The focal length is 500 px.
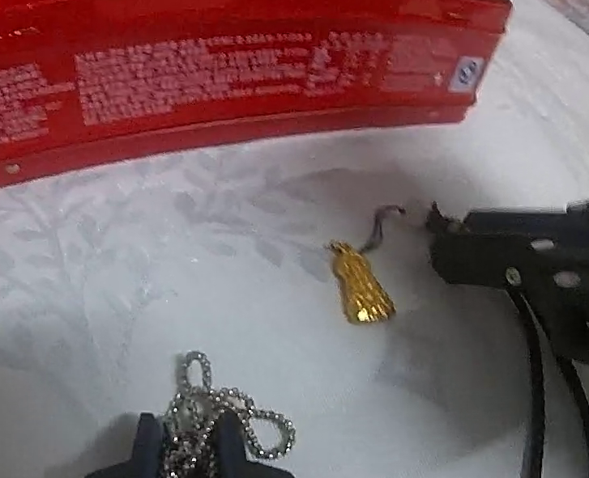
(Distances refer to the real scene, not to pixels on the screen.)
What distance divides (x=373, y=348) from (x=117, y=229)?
8.9 cm

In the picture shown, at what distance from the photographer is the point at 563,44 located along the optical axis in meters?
0.395

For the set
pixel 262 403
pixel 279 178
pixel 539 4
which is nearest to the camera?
pixel 262 403

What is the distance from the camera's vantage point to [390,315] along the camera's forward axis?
15.6 centimetres

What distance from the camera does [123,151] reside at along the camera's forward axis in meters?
0.172

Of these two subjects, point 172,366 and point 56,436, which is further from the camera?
point 172,366

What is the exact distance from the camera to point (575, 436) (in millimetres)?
143

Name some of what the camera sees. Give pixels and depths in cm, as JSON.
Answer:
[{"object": "red tin", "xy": [185, 46], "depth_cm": 15.0}]

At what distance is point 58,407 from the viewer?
0.374 feet

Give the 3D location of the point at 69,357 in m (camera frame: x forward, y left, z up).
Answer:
(0.124, 0.061, -0.032)

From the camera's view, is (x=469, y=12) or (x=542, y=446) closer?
(x=542, y=446)

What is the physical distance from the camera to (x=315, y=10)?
0.524 feet

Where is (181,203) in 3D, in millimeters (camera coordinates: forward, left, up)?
(167, 38, 13)

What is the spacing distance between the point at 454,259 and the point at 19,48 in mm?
153

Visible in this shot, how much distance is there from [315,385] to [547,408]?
84 millimetres

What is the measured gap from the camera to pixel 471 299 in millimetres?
169

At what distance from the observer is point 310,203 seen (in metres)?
0.180

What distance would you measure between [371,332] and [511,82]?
0.750 ft
